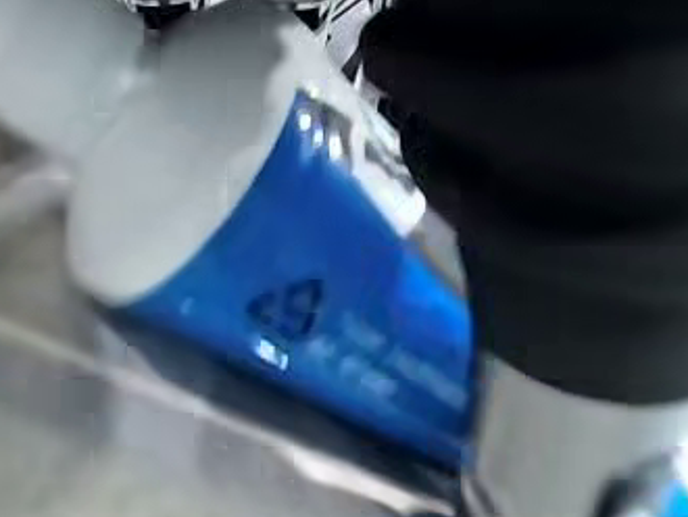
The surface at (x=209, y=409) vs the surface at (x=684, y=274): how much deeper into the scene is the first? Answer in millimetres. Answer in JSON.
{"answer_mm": 59}
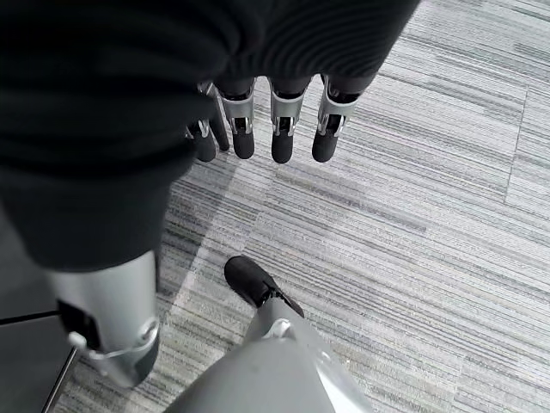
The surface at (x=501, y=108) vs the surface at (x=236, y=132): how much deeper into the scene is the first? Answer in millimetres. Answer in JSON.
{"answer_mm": 445}
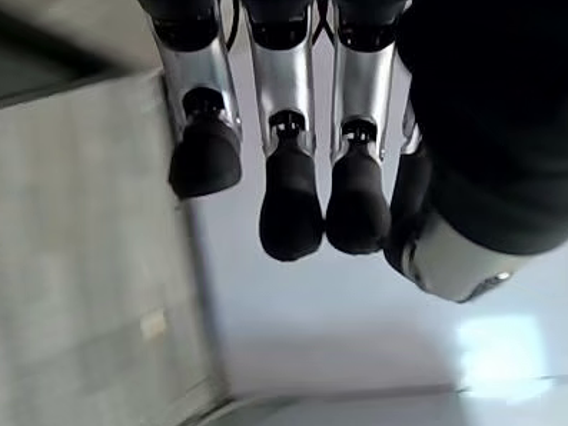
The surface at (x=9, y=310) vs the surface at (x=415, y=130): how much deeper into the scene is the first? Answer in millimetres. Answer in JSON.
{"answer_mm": 748}
